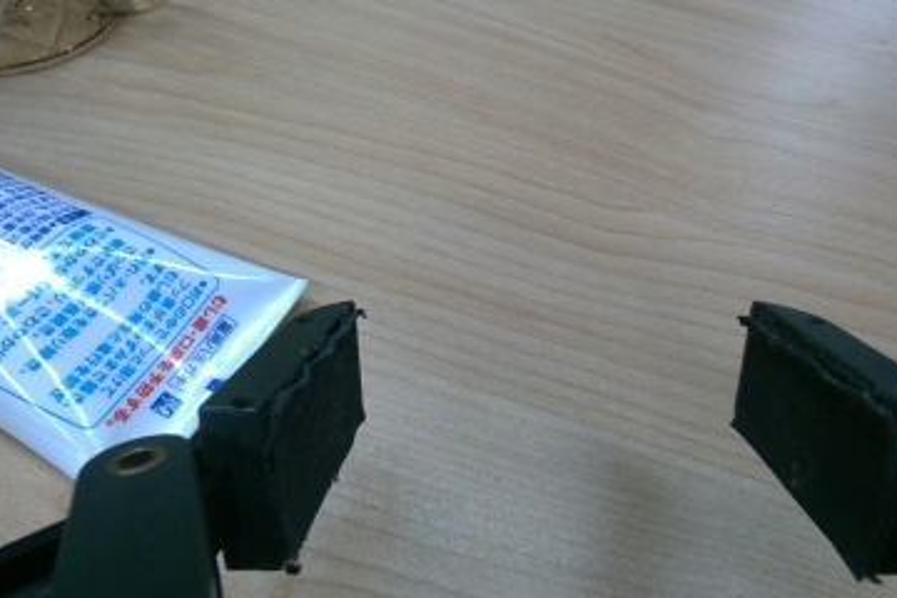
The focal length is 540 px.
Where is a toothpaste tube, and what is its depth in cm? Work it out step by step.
Position in the image: (123, 315)
Edges: (54, 461), (140, 225)
Size in the image = sqrt((140 - 54)^2 + (461 - 225)^2) = 251 px
Physical size: about 5.3 cm
Distance from the camera = focal length * physical size / size in the image = 540 * 5.3 / 251 = 11.4 cm
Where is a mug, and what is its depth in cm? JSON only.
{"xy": [31, 31], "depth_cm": 17.8}
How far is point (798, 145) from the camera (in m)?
0.20
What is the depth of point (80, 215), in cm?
12.3
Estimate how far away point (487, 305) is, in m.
0.15
